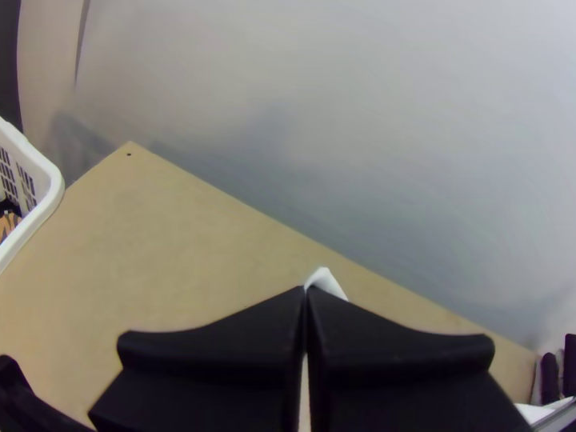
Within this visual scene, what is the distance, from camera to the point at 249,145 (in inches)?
18.45

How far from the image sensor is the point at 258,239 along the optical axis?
0.344 metres

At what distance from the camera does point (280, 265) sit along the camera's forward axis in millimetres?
331

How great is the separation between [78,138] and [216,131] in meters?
0.498

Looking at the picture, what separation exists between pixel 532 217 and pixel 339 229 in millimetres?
386

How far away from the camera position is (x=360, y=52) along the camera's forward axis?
32.2cm

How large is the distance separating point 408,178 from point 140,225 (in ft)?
1.287

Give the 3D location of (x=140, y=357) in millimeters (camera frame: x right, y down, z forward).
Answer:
(-26, 24, 38)

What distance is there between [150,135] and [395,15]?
0.507 metres

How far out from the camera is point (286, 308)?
0.074m

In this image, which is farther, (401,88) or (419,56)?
(401,88)

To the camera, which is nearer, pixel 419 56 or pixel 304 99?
pixel 419 56

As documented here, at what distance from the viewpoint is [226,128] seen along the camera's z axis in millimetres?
462

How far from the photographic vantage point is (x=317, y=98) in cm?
38.5

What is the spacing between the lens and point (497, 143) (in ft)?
1.058

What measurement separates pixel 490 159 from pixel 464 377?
1.420 ft

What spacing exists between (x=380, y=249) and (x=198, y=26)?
525 mm

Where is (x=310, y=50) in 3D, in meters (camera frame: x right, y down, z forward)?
(0.029, -0.235, 0.342)

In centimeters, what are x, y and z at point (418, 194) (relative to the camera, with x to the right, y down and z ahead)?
(21.7, -3.8, 42.4)

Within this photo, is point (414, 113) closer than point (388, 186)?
Yes

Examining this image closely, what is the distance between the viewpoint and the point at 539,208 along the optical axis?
34.5 centimetres
